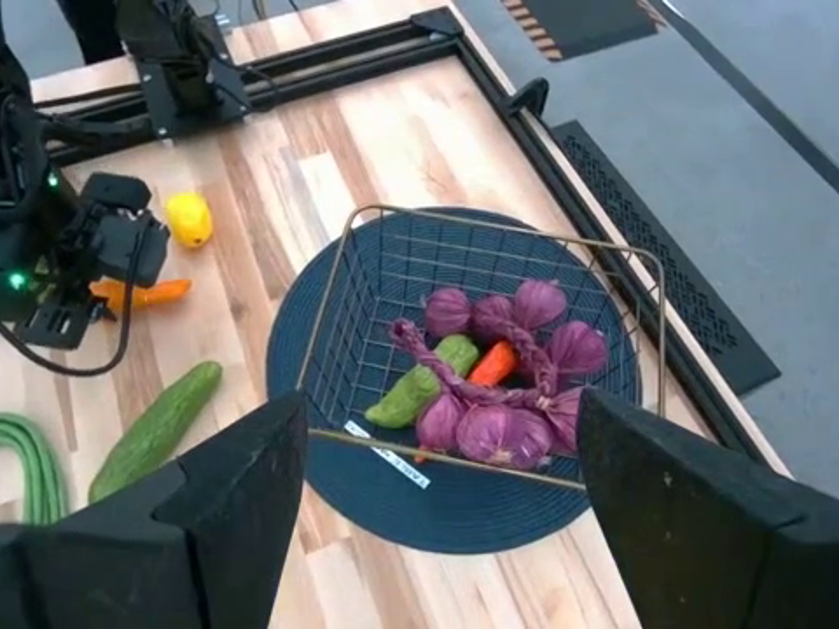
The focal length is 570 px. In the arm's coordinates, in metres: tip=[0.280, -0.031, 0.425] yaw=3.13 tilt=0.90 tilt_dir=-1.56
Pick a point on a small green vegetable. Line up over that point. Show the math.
Small green vegetable: at (409, 393)
Where the gripper would land: (420, 599)
Error right in the picture ≈ -0.007 m
Error up in the picture ≈ 0.168 m
Picture right, in the arm's axes = (cos(yaw), sin(yaw)) = (cos(3.13), sin(3.13)) = (-1.000, 0.012)
Picture up, in the arm's axes = (-sin(yaw), cos(yaw)) = (-0.012, -1.000)
Move = error right · picture right + error up · picture up = -0.007 · (-1.000, 0.012) + 0.168 · (-0.012, -1.000) = (0.005, -0.168) m
New position = tip + move = (0.280, -0.031) + (0.005, -0.168) = (0.285, -0.199) m
Distance to move = √(0.005² + (-0.168)²) = 0.168 m
Lined up already (within 0.02 m)? 0.168 ≥ 0.02, so no
